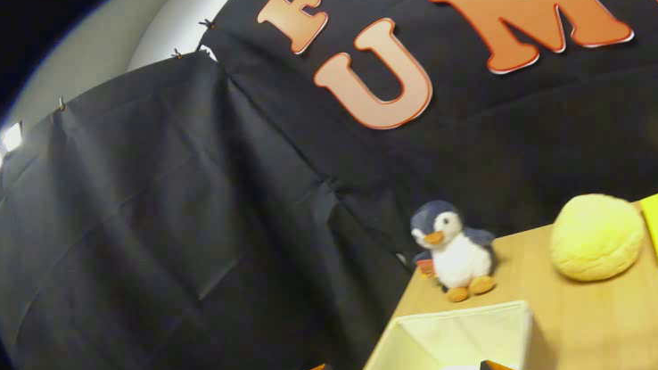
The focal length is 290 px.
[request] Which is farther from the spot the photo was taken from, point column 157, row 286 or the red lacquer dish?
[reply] Not in frame
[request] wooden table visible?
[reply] Yes
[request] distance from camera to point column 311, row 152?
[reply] 97.0 cm
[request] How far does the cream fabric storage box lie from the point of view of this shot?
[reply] 29.7 cm
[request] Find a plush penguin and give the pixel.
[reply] column 454, row 250
